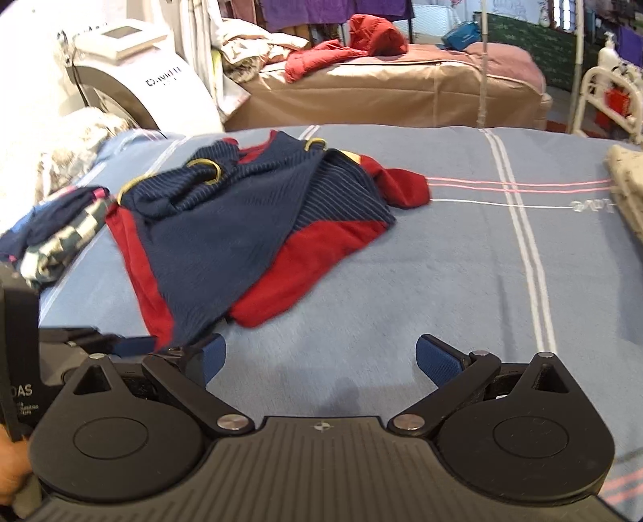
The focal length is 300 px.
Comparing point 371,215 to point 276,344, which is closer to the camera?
point 276,344

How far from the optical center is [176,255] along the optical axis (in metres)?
0.308

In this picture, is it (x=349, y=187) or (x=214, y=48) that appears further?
(x=214, y=48)

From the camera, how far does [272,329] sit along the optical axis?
25.5 centimetres

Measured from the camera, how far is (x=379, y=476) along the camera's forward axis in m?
0.042

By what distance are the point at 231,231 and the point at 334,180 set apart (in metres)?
0.122

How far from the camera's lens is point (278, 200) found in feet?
1.004

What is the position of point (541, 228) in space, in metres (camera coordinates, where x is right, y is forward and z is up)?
(0.236, 0.266, 0.039)

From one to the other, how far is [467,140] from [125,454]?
0.505m

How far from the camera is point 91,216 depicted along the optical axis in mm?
407

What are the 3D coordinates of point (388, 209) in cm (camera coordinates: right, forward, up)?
(6.5, 30.8, 5.8)

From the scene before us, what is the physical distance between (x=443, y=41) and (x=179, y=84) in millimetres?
1271

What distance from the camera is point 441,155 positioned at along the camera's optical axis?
38.6 cm

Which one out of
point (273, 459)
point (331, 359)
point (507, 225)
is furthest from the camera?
point (507, 225)

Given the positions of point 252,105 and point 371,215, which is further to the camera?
point 252,105

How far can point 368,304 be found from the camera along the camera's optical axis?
0.255m

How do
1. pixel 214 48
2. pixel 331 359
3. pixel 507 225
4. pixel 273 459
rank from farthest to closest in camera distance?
1. pixel 214 48
2. pixel 507 225
3. pixel 331 359
4. pixel 273 459

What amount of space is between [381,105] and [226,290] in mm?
1003

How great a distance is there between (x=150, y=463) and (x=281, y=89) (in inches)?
50.19

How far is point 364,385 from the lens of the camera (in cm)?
20.8

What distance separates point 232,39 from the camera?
38.73 inches

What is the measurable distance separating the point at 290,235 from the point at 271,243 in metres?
0.021

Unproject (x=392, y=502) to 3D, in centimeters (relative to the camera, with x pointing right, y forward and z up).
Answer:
(1.0, 3.6, -3.8)
